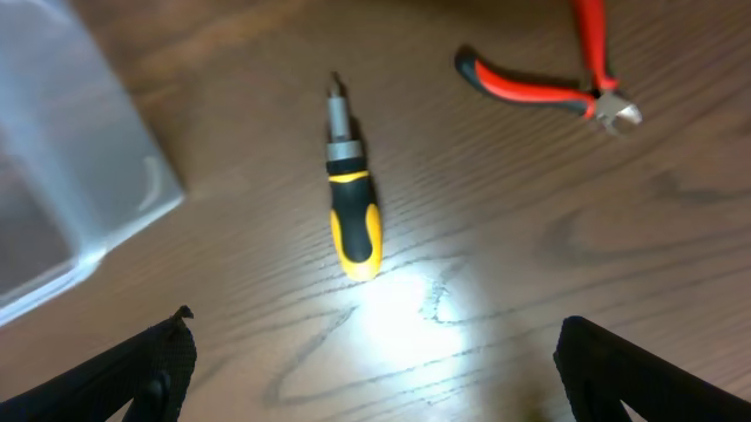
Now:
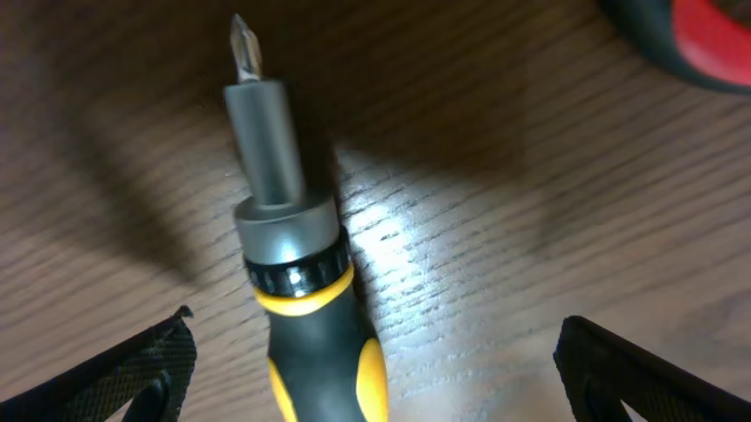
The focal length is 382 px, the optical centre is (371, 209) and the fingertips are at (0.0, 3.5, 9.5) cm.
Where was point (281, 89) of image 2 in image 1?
[343, 101]
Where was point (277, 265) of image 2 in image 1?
[337, 160]
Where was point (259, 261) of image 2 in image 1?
[331, 159]
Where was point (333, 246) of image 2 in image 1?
[360, 157]
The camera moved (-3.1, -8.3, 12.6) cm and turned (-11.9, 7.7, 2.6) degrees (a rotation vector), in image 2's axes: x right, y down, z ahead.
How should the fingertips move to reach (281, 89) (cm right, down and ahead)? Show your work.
In image 1: (343, 101)
Lens distortion: small
With the camera's turn undone = (343, 101) rotated by (11.9, -7.7, -2.6) degrees = (278, 8)
Parallax in y = 8 − 89 = -81 px
Pixels from centre = 8 − 209 = -201 px
Depth = (focal length × move down − pixels from centre × move ahead) / parallax = (382 × (-8.3) − (-201) × 12.6) / (-81) = (-3170.6 − (-2532.6)) / (-81) = -638 / (-81) = 7.9 cm
Right of the camera = (x − centre x) × depth / focal length = (281 − 371) × 7.9 / 382 = -1.9 cm
Down from the camera = (y − centre y) × depth / focal length = (89 − 209) × 7.9 / 382 = -2.5 cm
Offset = (right, down, depth) − fingertips = (-1.9, -2.5, 7.9) − (0.0, 3.5, 9.5) = (-1.9, -6.0, -1.6) cm
Between the fingers? no
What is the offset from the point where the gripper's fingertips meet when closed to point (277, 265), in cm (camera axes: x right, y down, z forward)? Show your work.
In image 1: (337, 160)
Lens distortion: small
With the camera's turn undone = (337, 160) rotated by (11.9, -7.7, -2.6) degrees = (277, 77)
Parallax in y = 77 − 265 = -188 px
Pixels from centre = 77 − 209 = -132 px
Depth = (focal length × move down − pixels from centre × move ahead) / parallax = (382 × (-8.3) − (-132) × 12.6) / (-188) = (-3170.6 − (-1663.2)) / (-188) = -1507.4 / (-188) = 8.0 cm
Right of the camera = (x − centre x) × depth / focal length = (277 − 371) × 8.0 / 382 = -2.0 cm
Down from the camera = (y − centre y) × depth / focal length = (265 − 209) × 8.0 / 382 = 1.2 cm
Offset = (right, down, depth) − fingertips = (-2.0, 1.2, 8.0) − (0.0, 3.5, 9.5) = (-2.0, -2.3, -1.5) cm
Between the fingers? no
